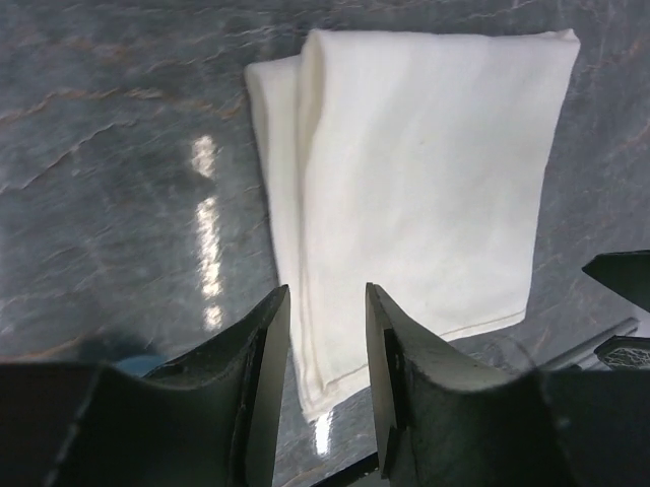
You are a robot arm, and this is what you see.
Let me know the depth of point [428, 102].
0.257 meters
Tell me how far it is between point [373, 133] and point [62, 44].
0.158 meters
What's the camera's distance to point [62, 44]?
0.151 meters
